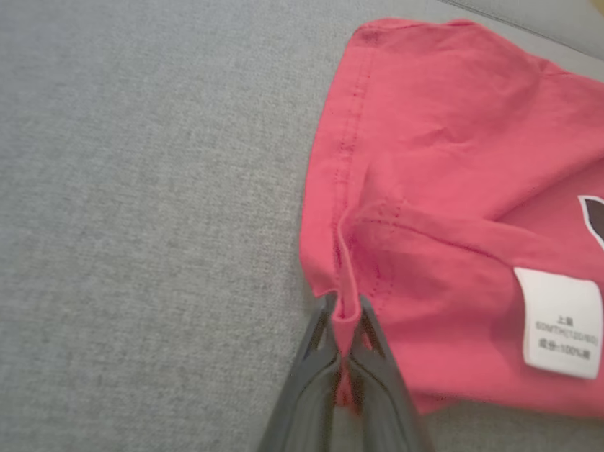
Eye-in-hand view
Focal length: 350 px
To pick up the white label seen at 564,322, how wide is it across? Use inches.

0.9 inches.

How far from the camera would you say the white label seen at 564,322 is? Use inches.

3.9 inches.

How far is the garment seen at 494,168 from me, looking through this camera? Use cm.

15.5 centimeters.

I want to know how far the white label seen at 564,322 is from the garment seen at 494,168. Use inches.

3.2 inches.

